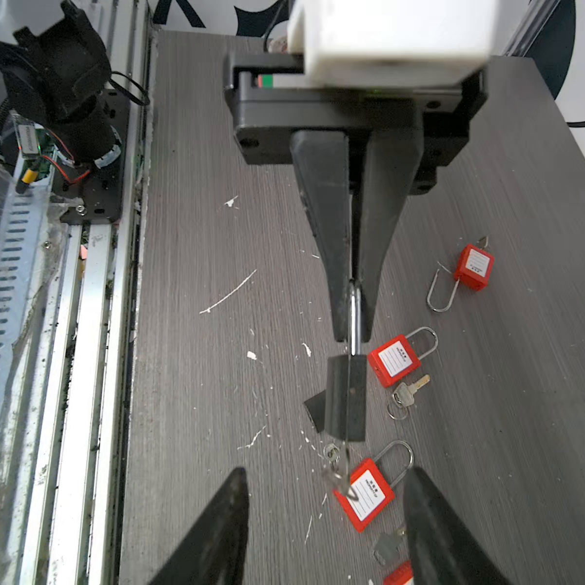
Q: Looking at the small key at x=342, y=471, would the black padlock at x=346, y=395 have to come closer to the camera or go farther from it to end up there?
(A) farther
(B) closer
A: A
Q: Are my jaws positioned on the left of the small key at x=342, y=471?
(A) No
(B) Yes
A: B
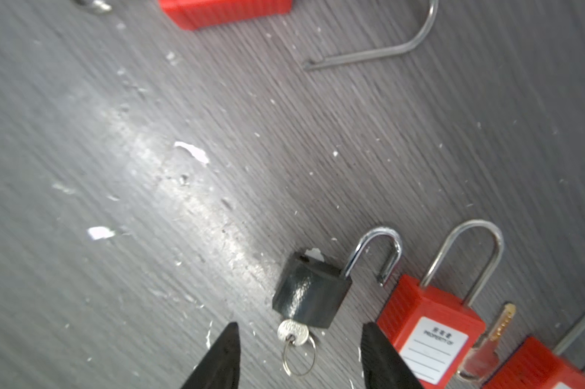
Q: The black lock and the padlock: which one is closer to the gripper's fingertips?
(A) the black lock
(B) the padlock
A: A
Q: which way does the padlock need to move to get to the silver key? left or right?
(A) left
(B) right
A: A
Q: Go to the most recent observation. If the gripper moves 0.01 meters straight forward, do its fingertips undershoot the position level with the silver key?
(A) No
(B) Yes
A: B
